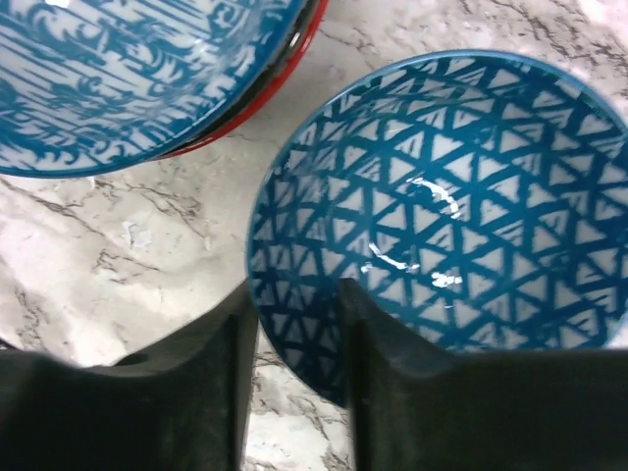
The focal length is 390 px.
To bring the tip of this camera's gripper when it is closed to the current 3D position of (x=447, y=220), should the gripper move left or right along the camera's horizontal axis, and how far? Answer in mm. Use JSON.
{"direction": "right", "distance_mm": 59}

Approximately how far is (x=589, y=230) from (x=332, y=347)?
95 millimetres

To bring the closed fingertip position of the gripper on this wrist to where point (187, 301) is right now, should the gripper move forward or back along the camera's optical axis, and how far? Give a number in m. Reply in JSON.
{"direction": "forward", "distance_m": 0.031}

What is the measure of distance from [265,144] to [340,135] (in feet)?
0.126

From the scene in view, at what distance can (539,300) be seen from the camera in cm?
14.0

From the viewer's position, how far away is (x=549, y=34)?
14.3 centimetres

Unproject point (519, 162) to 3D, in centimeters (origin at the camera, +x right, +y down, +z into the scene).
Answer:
(7.2, -2.7, 13.6)

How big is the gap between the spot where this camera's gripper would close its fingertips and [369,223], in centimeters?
3.7

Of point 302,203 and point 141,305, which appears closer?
point 302,203

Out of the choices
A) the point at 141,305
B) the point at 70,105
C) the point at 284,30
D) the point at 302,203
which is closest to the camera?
the point at 284,30

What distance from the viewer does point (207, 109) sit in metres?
0.072

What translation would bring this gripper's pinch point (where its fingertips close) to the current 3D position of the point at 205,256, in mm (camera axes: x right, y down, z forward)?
(-43, -10, 24)

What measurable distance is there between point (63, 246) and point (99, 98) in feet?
0.338

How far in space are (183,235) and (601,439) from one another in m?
0.162

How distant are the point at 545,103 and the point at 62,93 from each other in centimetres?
13.4

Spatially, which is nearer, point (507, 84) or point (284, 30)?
point (284, 30)

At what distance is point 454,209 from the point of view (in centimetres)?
15.1

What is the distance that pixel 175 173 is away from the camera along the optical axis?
0.530ft

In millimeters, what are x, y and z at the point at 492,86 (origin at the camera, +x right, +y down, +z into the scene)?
(53, -45, 115)

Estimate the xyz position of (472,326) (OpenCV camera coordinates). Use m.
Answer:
(0.062, 0.035, 0.152)

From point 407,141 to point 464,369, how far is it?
0.377 ft

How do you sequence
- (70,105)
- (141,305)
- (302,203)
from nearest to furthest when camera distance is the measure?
1. (70,105)
2. (302,203)
3. (141,305)

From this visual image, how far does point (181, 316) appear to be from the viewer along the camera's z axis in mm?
183

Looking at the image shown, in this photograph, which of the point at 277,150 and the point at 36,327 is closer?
the point at 277,150

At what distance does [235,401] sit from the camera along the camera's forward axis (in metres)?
0.102

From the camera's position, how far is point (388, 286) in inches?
6.22

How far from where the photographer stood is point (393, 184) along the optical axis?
0.149m
